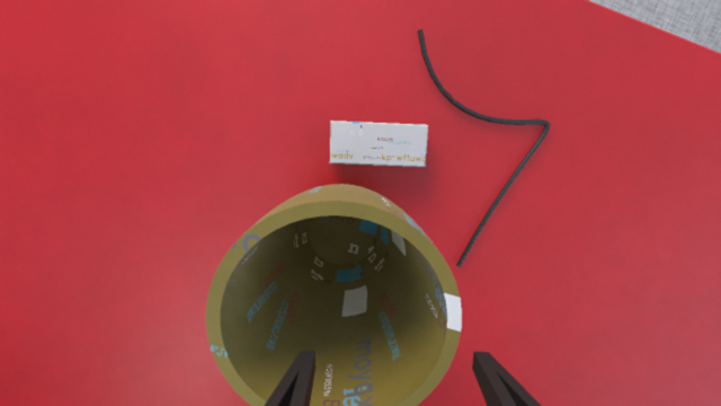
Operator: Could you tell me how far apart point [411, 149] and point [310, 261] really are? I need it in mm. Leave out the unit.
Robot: 96
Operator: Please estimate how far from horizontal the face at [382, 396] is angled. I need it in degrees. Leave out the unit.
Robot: 89
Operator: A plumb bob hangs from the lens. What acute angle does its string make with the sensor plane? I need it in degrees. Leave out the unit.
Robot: 78
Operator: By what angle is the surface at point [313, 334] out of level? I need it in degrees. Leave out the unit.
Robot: 83
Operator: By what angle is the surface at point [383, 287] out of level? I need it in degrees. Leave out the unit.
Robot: 79
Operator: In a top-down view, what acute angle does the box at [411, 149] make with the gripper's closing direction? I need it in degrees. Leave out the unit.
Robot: 2
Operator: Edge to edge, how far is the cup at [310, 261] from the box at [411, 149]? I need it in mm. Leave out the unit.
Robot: 14
